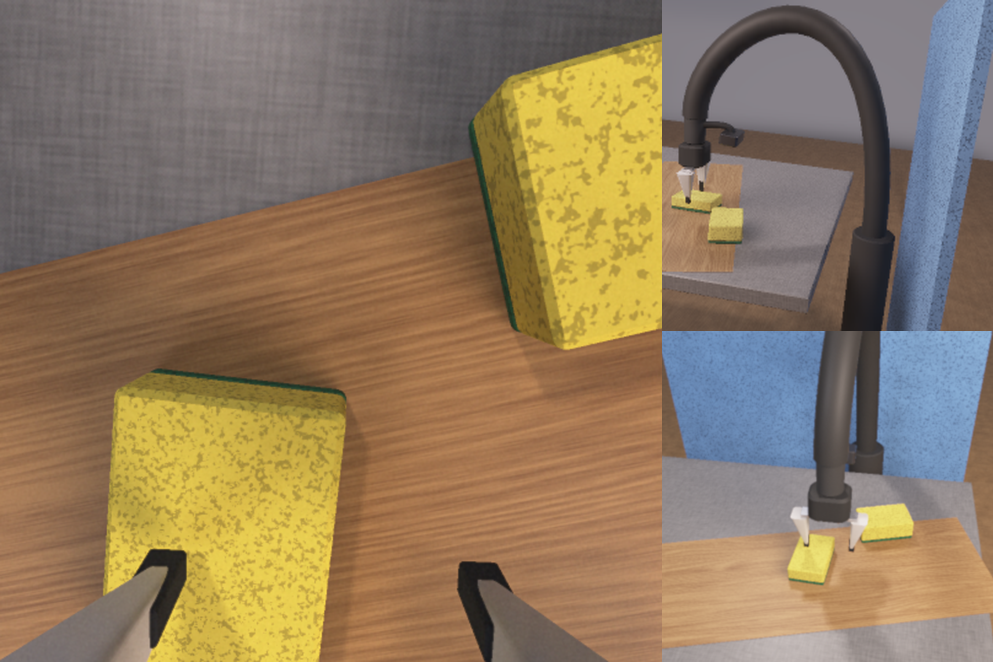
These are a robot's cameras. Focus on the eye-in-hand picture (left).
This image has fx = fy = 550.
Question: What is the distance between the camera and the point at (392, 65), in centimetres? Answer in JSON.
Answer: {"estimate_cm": 16.2}

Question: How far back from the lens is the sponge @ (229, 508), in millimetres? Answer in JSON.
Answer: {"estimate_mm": 147}

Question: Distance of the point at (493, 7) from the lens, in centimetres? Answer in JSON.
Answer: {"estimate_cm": 15.9}

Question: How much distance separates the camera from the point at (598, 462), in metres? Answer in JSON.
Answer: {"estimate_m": 0.173}

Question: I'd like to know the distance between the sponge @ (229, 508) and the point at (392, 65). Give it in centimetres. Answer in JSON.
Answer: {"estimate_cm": 13.4}

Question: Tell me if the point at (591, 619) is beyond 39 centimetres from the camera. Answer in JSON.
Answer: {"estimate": false}

